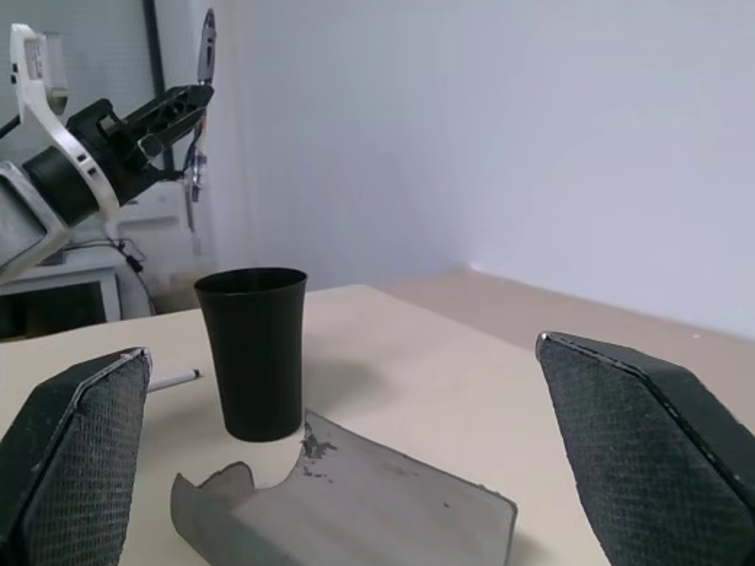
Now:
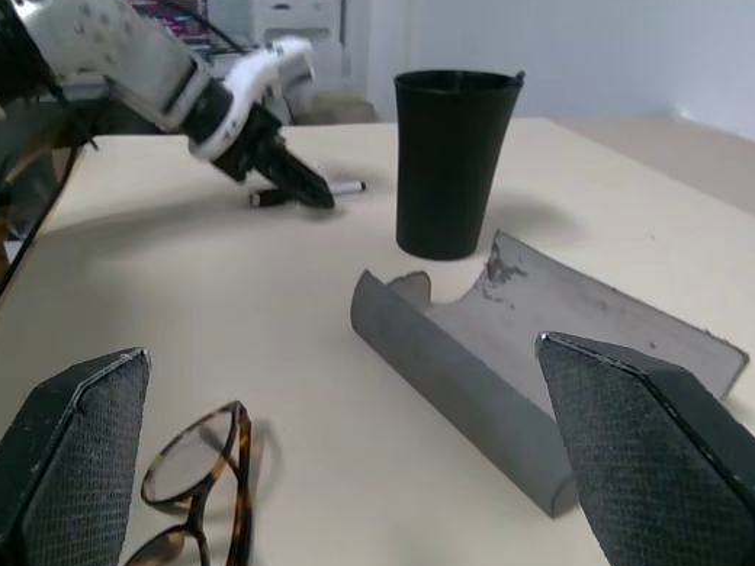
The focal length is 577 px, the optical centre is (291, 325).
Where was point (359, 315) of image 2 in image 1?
[178, 519]
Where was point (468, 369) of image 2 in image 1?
[276, 565]
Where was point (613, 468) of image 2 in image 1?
on the gripper
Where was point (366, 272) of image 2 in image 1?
[178, 475]
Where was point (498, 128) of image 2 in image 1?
[292, 317]
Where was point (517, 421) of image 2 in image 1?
out of view
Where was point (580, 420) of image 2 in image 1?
on the gripper
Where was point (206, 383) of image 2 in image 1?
out of view
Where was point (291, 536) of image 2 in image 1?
out of view
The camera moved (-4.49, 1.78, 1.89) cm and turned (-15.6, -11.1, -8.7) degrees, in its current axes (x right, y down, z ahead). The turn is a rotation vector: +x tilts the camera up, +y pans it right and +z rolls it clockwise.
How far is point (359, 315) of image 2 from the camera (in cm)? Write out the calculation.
In image 1: (178, 519)
Lens distortion: small
With the camera's turn undone = (178, 519) rotated by (15.6, 11.1, 8.7) degrees = (280, 343)
Disparity in x = 280 - 359 = -79 px
Pixels from centre = 280 - 291 = -11 px
Depth = (focal length · move right - pixels from centre · move ahead) / disparity = (577 · (-4.49) - (-11) · 1.89) / (-79) = (-2590.73 - (-20.79)) / (-79) = -2569.94 / (-79) = 32.5 cm
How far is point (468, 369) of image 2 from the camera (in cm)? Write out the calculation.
In image 1: (276, 565)
Lens distortion: small
With the camera's turn undone = (276, 565) rotated by (15.6, 11.1, 8.7) degrees = (363, 401)
Disparity in x = 363 - 468 = -105 px
Pixels from centre = 363 - 291 = 72 px
Depth = (focal length · move right - pixels from centre · move ahead) / disparity = (577 · (-4.49) - 72 · 1.89) / (-105) = (-2590.73 - 136.08) / (-105) = -2726.81 / (-105) = 26.0 cm
